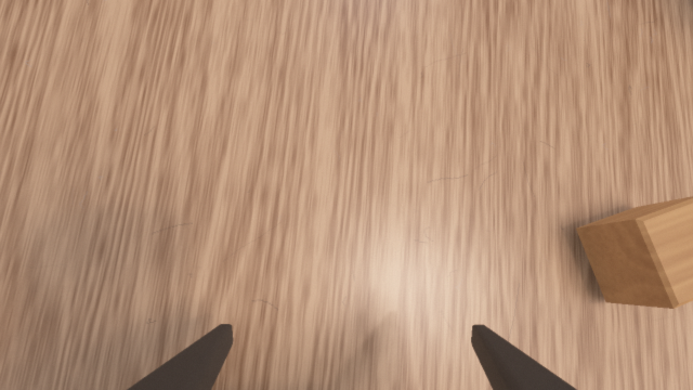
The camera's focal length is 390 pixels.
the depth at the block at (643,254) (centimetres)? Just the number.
12.4
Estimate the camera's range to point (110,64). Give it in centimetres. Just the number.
13.6
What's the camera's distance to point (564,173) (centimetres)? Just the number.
15.4
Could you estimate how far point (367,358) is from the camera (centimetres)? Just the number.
13.0
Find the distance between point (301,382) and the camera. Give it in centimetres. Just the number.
12.6
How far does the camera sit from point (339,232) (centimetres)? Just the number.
13.7
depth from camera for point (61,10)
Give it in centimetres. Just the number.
13.7
